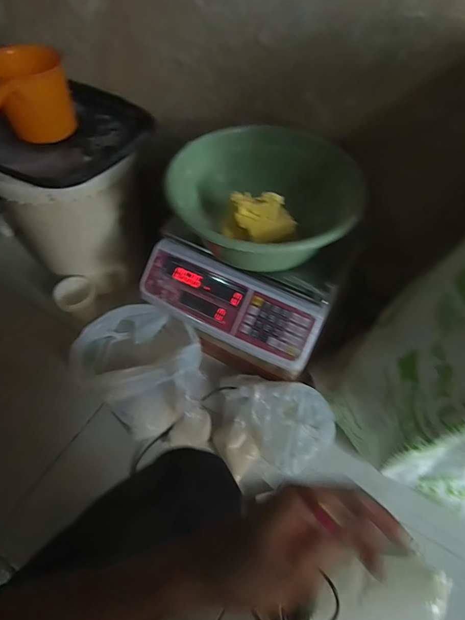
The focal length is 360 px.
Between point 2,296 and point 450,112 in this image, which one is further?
point 2,296

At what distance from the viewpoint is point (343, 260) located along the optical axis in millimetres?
677

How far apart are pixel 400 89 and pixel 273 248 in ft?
1.06

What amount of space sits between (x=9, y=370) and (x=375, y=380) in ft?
3.31

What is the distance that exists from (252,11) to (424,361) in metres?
0.59

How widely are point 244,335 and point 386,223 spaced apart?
0.32m

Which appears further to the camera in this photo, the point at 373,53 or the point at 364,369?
the point at 364,369

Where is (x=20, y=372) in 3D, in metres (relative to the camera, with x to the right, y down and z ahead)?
(-0.636, 0.187, 1.092)

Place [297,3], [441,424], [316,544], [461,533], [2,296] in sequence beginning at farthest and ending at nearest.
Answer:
1. [2,296]
2. [461,533]
3. [297,3]
4. [441,424]
5. [316,544]

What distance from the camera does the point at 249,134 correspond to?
0.62 m

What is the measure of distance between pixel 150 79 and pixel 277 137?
0.31 metres

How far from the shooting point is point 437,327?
0.52 m

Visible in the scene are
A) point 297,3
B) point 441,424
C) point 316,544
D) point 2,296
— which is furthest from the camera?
point 2,296

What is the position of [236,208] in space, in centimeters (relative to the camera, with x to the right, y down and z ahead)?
(0.6, -15.7, 55.9)

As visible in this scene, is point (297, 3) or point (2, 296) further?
point (2, 296)

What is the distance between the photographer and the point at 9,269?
1021 mm

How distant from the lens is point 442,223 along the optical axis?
22.92 inches

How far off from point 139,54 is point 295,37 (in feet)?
1.06

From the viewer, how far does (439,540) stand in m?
0.65

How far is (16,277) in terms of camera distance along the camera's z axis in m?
1.03

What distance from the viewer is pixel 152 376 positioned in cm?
68.6

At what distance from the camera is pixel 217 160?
25.14 inches

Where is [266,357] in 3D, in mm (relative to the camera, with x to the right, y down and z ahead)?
(55, 77, 588)
